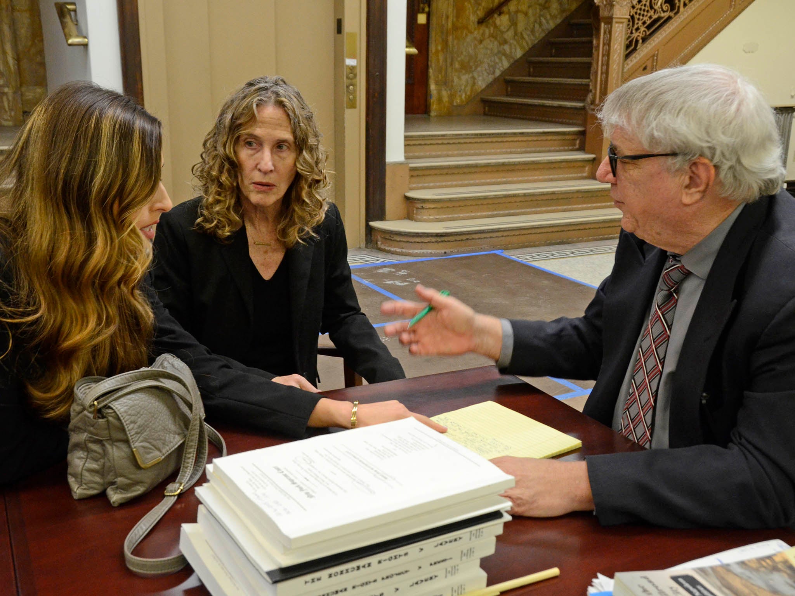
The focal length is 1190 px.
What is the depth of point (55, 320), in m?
1.828
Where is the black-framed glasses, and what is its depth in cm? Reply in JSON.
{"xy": [630, 157], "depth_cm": 197.1}
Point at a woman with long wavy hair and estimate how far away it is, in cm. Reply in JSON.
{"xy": [266, 245], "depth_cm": 251.8}
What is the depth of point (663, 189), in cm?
195.5
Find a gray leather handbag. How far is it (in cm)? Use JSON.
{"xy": [138, 444], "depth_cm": 173.0}
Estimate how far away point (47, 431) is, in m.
1.820
